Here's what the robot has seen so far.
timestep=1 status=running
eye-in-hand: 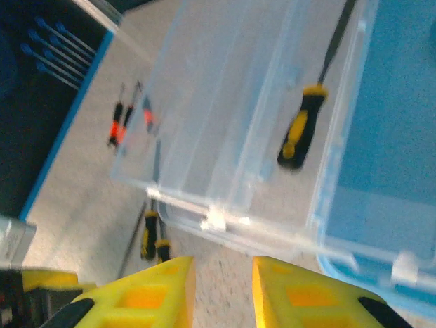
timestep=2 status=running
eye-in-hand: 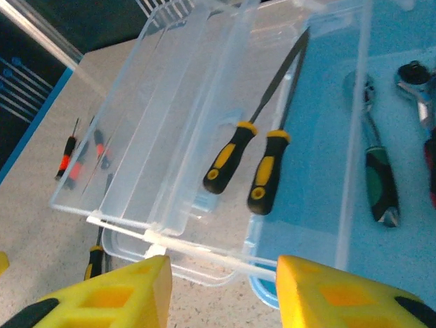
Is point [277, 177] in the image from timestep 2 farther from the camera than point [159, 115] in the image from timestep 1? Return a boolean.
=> false
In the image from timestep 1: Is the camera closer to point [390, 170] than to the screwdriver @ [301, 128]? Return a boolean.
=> false
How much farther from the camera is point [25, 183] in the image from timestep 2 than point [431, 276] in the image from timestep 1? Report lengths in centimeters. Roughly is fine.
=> 42cm
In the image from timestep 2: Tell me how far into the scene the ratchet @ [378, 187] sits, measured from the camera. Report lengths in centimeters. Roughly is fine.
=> approximately 21cm
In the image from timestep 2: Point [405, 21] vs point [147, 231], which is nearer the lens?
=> point [147, 231]
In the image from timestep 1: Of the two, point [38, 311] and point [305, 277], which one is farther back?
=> point [38, 311]
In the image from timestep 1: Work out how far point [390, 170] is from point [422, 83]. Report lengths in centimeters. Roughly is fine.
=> approximately 8cm
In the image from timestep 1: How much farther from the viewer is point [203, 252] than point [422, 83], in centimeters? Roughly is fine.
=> approximately 7cm
